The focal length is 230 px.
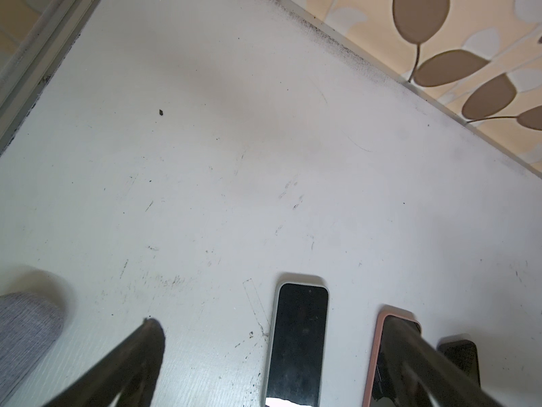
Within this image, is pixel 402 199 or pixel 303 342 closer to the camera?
pixel 303 342

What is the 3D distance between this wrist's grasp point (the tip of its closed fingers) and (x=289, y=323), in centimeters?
21.4

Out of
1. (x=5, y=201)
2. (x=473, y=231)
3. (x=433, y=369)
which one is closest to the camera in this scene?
(x=433, y=369)

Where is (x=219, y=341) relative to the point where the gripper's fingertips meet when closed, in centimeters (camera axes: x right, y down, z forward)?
(-6.2, 10.2, 17.7)

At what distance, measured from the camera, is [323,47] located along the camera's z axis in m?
0.372

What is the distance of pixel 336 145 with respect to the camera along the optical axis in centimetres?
35.3

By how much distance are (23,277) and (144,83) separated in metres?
0.234

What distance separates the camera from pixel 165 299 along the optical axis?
26.1cm

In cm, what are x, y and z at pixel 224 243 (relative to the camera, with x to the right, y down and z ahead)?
(-5.9, 4.7, 28.8)

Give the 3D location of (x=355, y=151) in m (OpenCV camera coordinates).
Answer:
(0.135, -0.078, 0.361)

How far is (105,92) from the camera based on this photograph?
0.274 meters

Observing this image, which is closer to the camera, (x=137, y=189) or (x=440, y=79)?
(x=137, y=189)

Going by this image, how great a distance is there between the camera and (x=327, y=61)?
371 mm

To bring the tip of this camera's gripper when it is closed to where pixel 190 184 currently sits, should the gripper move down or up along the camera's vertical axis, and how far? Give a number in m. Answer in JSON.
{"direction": "up", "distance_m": 0.073}

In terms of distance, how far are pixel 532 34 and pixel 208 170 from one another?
485 mm

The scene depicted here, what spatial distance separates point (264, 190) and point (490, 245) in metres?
0.442

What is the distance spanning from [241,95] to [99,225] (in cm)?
23.1

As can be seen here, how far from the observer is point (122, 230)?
25.9 cm

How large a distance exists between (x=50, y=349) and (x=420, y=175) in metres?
0.538

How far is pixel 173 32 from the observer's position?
30.7 cm

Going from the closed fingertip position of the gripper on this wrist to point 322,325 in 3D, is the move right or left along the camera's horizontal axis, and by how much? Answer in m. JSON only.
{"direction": "right", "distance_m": 0.068}

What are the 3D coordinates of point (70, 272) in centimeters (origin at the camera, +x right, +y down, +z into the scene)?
(-21.0, 6.7, 24.1)

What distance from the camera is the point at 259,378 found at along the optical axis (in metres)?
0.277

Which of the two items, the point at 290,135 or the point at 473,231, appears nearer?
the point at 290,135

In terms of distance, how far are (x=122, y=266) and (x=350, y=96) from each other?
15.55 inches

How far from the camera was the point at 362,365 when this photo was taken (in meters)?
0.316

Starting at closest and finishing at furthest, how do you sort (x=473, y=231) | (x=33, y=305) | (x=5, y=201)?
(x=33, y=305) → (x=5, y=201) → (x=473, y=231)
